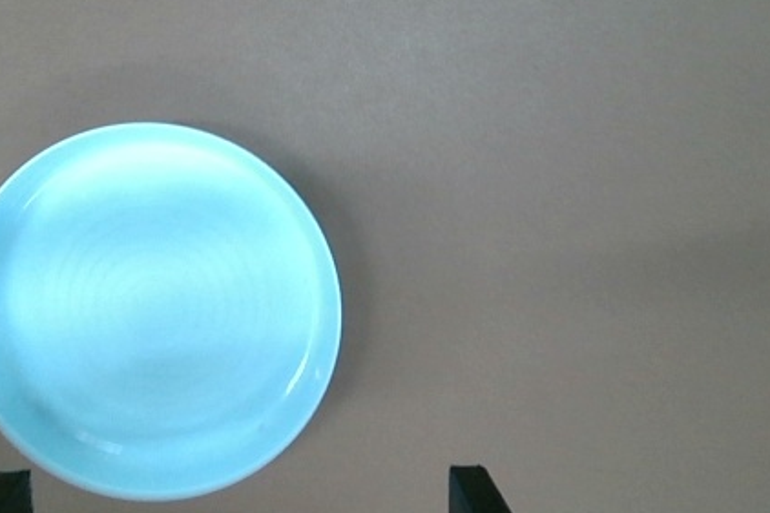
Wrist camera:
Prompt: how much left or right till im lined up with the pale blue plate seen at (150, 335)
No need to be exact. Don't guess: give "NOT_FOUND" if it isn't shown.
Response: 6 cm to the left

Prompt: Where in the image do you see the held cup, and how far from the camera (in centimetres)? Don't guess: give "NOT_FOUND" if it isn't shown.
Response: NOT_FOUND

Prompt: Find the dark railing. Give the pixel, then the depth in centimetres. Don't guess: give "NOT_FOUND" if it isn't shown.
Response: NOT_FOUND

